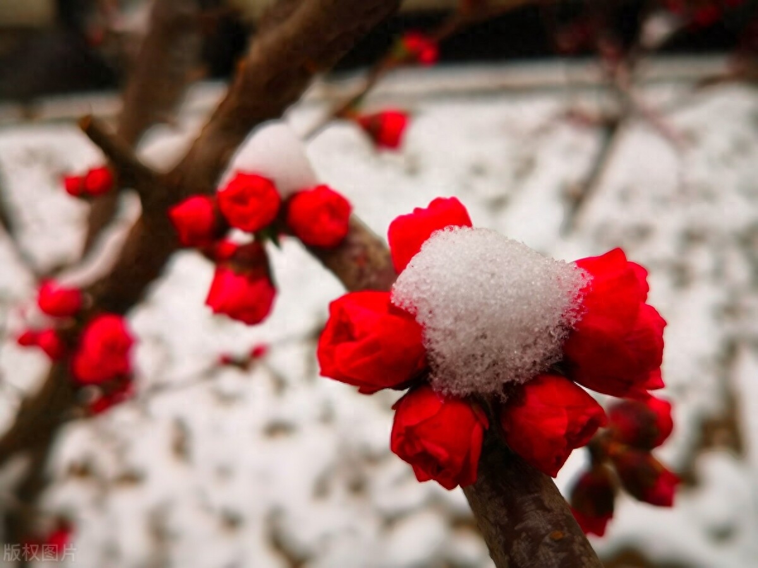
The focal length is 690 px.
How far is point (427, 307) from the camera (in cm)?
7.1
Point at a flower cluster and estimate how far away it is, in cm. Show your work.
Location: (429, 325)
Edge pixels: (319, 340), (659, 352)
Size in the image = sqrt((659 - 319)**2 + (352 - 340)**2) = 340 px
True size ~ 3.4 cm
Distance from the camera = focal length * true size / size in the image = 690 * 3.4 / 340 = 6.9 cm
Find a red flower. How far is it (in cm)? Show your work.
Location: (615, 330)
Edge pixels: (613, 250), (618, 395)
Size in the image = sqrt((618 - 613)**2 + (395 - 250)**2) = 145 px
True size ~ 1.4 cm
Distance from the camera = focal length * true size / size in the image = 690 * 1.4 / 145 = 6.7 cm
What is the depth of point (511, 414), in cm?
7.0
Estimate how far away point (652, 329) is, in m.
0.067
